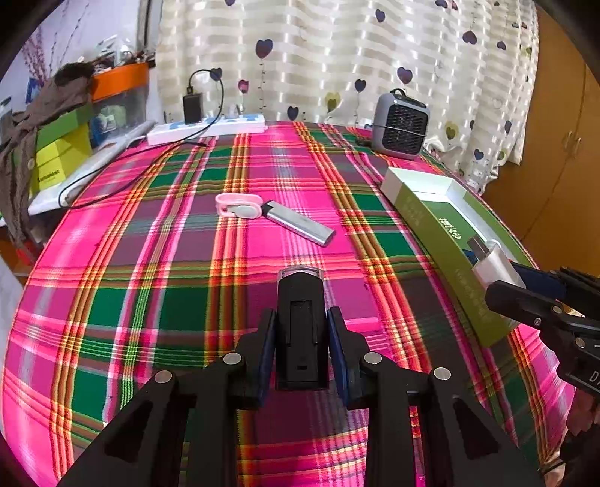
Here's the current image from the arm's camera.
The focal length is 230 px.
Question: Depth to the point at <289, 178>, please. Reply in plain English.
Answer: Measured from the camera, the point at <289, 178> is 29.2 centimeters away.

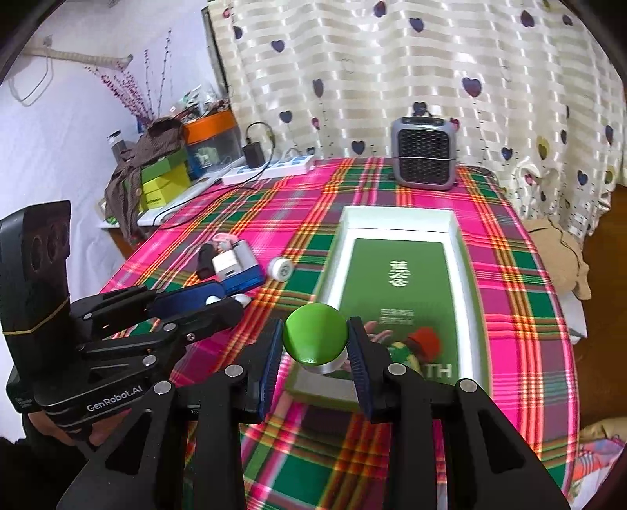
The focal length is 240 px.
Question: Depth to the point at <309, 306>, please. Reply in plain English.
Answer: Measured from the camera, the point at <309, 306> is 12.2 centimeters away.

